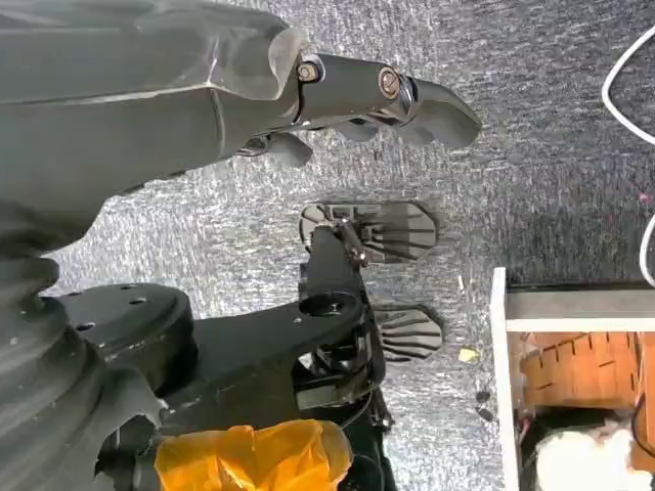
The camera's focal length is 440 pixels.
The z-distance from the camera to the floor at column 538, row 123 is 0.577 metres.
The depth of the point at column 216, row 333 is 0.317 metres.
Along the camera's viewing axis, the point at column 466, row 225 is 0.662 metres out.
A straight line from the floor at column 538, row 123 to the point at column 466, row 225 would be 0.178 metres long.
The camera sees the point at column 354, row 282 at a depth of 0.424 metres.
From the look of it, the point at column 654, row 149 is 0.526 metres from the camera.
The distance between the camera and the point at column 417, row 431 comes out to 0.819 metres.
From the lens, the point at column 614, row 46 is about 0.514 metres away.
